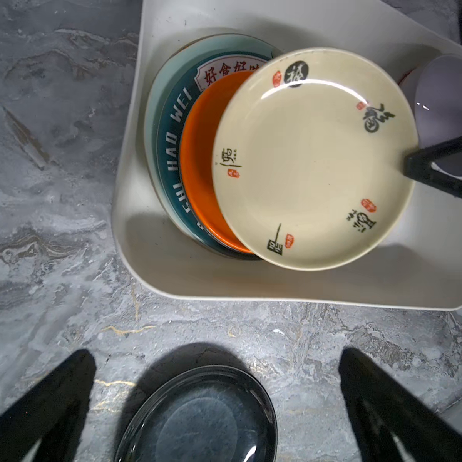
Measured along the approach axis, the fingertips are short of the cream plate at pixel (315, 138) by 146 millimetres.
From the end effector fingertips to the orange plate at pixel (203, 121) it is 170 millimetres.
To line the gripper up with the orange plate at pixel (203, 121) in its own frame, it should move 10 millimetres left and 59 millimetres up.
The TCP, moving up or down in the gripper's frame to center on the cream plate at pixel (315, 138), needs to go 48 millimetres up.
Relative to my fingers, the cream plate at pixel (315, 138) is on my right.
